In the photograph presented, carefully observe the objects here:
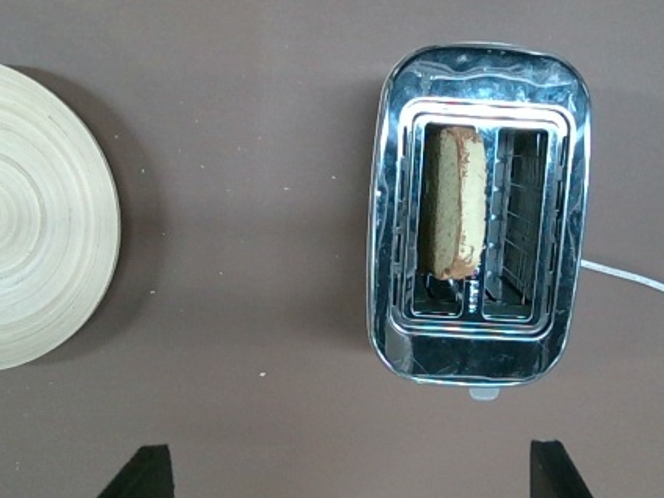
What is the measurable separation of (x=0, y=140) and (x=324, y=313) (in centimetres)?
35.7

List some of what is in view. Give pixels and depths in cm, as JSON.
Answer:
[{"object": "toaster", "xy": [575, 230], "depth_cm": 42.6}, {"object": "toast", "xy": [453, 202], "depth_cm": 40.5}]

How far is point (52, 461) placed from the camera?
683mm

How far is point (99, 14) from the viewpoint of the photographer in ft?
1.971

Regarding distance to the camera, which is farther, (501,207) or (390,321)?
(501,207)

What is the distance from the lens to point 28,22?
0.609m

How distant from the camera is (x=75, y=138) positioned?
0.602m

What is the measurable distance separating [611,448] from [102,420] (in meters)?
0.544

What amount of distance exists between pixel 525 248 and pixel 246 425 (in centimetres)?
36.1

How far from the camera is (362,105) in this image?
0.592 meters

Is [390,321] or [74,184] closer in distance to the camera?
[390,321]

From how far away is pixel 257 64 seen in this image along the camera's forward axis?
594 mm

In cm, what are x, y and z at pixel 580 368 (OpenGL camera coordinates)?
(26.1, -12.6, -61.7)

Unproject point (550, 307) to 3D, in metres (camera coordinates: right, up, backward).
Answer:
(0.161, -0.043, -0.435)

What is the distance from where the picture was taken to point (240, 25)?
0.590 m

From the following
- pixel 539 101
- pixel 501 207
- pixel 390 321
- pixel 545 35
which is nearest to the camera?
pixel 539 101

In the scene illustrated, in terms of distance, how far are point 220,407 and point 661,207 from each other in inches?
19.76

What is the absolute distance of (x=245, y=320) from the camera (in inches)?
25.14
